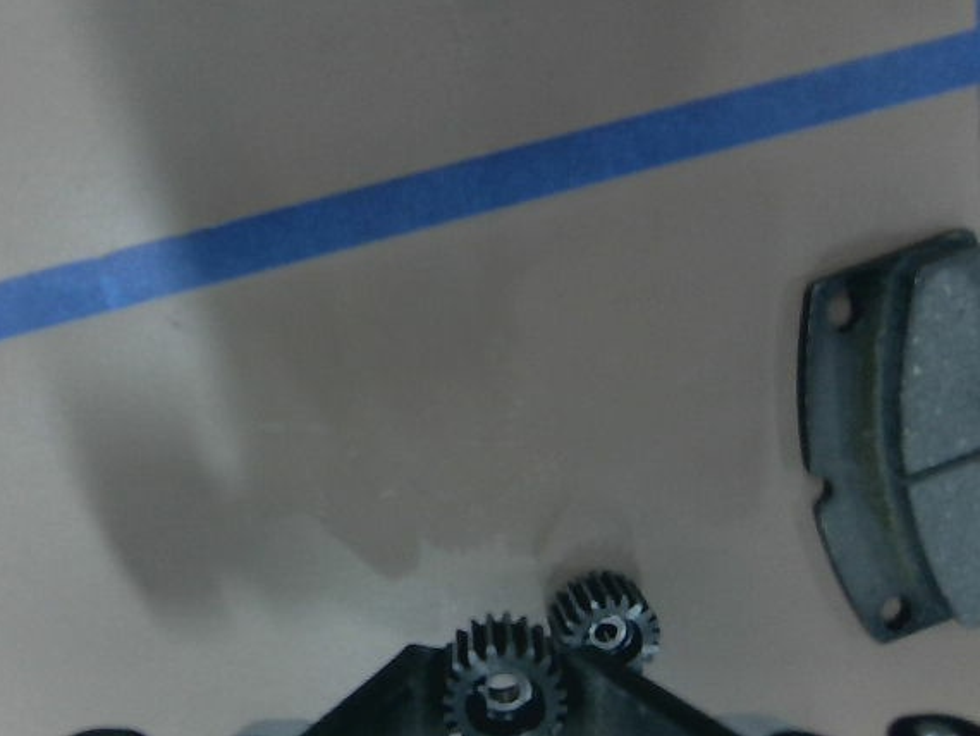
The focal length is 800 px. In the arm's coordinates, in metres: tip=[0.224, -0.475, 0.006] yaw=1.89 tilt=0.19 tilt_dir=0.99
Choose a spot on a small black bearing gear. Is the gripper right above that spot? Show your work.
Small black bearing gear: pixel (504, 688)
Where the gripper would land: (496, 669)
Gap right in the picture ≈ -0.002 m
Gap up in the picture ≈ 0.008 m (as if seen from straight overhead; perspective puts the point's pixel below the landing spot)
Picture right, in the arm's axes = (cos(yaw), sin(yaw)) = (cos(1.89), sin(1.89)) = (-0.314, 0.949)
Picture up, in the arm's axes = (-sin(yaw), cos(yaw)) = (-0.949, -0.314)
Move = gap right × picture right + gap up × picture up = -0.002 × (-0.314, 0.949) + 0.008 × (-0.949, -0.314) = (-0.007, -0.004) m
Target = tip + move = (0.224, -0.475) + (-0.007, -0.004) = (0.217, -0.479) m
Distance to move = √((-0.007)² + (-0.004)²) = 0.008 m
Lined up (within 0.02 m)? 0.008 < 0.02, so yes
